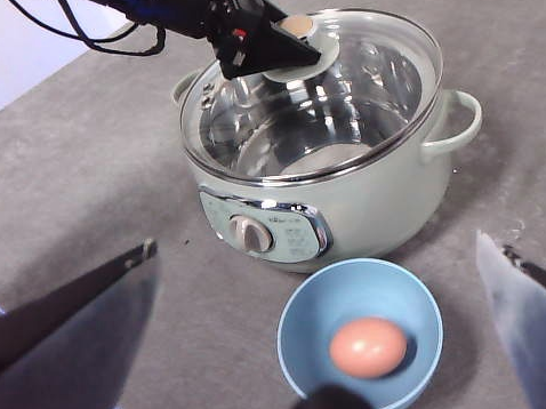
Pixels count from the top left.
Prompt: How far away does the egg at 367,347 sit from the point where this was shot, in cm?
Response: Approximately 37.8 cm.

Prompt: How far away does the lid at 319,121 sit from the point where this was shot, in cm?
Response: Approximately 56.6 cm.

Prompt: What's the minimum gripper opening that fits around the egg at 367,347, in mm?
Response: Approximately 58 mm.

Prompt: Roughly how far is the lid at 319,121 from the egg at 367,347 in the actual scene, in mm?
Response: Approximately 261 mm.

